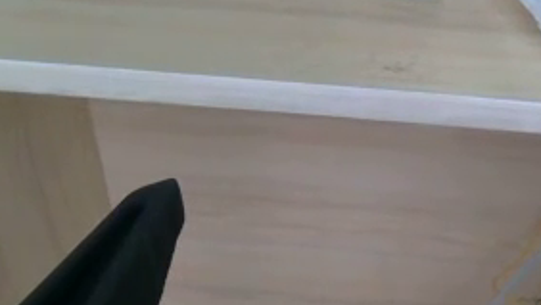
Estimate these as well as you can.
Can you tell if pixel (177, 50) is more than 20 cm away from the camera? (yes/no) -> yes
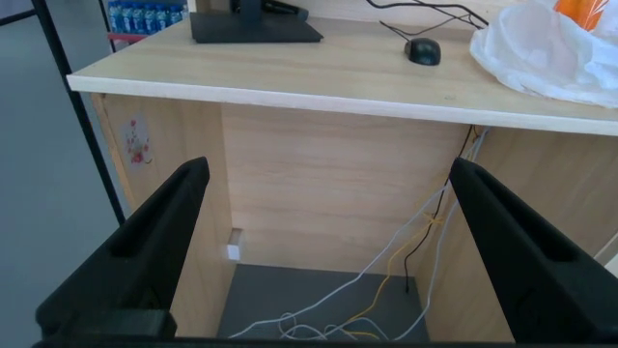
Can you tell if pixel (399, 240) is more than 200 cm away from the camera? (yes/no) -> no
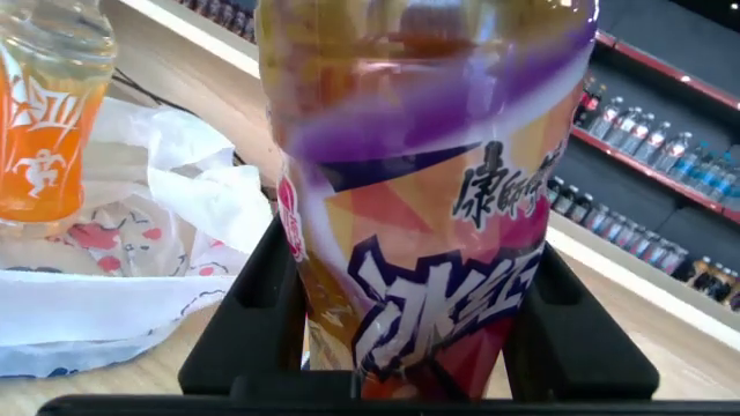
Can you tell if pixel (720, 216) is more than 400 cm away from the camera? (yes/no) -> no
